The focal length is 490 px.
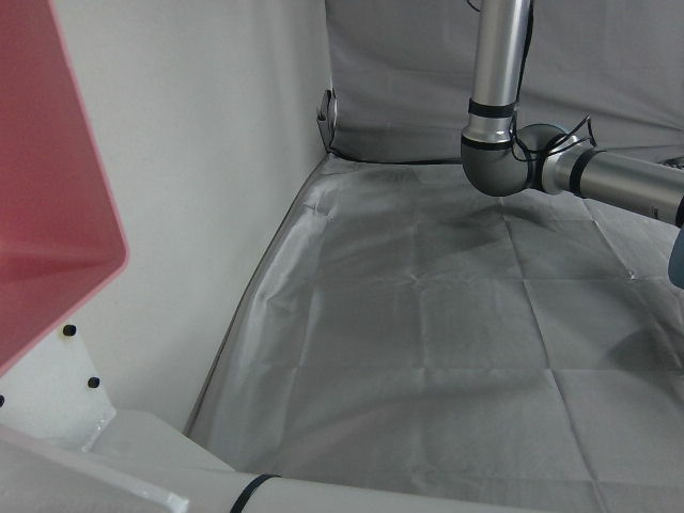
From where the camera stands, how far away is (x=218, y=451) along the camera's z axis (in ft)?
2.020

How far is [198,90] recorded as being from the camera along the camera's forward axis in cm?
64.3

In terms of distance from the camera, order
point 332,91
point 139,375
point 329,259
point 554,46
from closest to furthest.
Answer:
point 139,375 < point 329,259 < point 554,46 < point 332,91

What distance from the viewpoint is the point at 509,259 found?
3.013 ft

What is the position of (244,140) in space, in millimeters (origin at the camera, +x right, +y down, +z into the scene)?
(-159, -185, 790)

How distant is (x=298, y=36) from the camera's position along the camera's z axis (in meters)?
1.045

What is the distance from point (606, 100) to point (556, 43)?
194mm

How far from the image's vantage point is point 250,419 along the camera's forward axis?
2.138 ft

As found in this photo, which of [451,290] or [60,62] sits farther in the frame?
[451,290]

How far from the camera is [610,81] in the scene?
1198mm

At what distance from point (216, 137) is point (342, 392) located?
39.7cm

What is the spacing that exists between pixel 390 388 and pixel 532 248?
0.444 meters

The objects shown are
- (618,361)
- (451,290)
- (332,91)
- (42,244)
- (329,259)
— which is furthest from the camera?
(332,91)

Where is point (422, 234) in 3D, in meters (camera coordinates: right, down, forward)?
(0.162, -0.044, 1.007)

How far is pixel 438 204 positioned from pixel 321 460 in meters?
0.680

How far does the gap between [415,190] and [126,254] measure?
0.907m

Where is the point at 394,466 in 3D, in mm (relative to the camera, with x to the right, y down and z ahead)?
(61, 249, 583)

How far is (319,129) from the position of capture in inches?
48.72

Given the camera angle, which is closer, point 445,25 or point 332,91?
point 445,25

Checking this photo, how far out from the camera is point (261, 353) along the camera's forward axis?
2.421 feet

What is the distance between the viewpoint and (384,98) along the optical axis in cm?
133.0

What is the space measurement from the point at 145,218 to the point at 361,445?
14.61 inches

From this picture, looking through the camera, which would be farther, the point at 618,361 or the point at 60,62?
the point at 618,361
